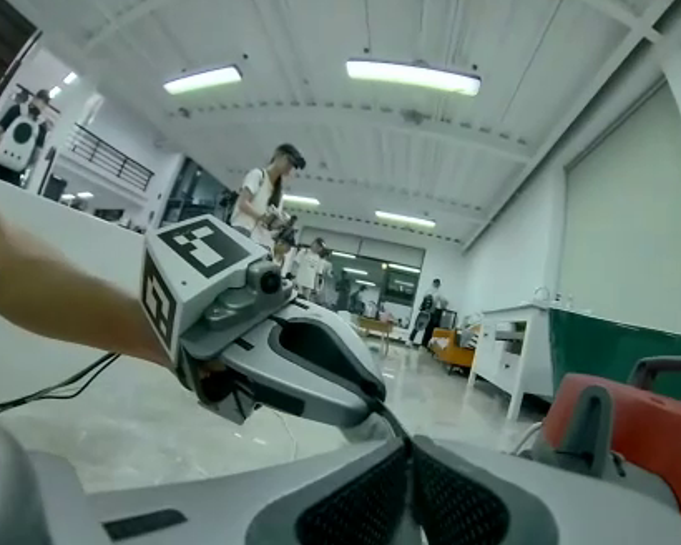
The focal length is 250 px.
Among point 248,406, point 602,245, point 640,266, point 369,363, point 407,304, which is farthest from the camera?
point 407,304

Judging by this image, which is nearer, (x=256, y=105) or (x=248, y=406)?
(x=248, y=406)

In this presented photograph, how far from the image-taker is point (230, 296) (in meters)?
0.18

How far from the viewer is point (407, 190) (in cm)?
448.4

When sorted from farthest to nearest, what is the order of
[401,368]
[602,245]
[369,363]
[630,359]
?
1. [401,368]
2. [602,245]
3. [630,359]
4. [369,363]

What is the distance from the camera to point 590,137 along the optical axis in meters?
1.52

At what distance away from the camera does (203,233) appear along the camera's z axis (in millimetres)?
200

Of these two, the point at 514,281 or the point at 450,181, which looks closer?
the point at 514,281

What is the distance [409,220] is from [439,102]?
8.057 feet

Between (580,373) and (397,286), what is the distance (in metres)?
4.23

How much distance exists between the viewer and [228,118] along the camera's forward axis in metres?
3.59

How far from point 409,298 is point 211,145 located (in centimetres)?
467.1

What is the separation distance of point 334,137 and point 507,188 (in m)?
2.62

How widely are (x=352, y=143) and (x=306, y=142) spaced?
30.21 inches

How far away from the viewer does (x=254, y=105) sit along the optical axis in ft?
11.04

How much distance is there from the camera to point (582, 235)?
5.174 ft

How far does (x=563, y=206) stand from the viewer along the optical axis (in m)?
1.93

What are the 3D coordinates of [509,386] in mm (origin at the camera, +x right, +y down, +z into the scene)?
(1067, 726, 1266)

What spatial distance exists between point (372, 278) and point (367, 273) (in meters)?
0.14

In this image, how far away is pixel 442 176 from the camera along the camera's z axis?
3.73 metres

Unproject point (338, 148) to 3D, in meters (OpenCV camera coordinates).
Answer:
(-0.101, -1.932, 3.928)

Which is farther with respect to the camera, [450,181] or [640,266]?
[450,181]

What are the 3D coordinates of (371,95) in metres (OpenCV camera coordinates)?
(0.244, -2.036, 2.689)
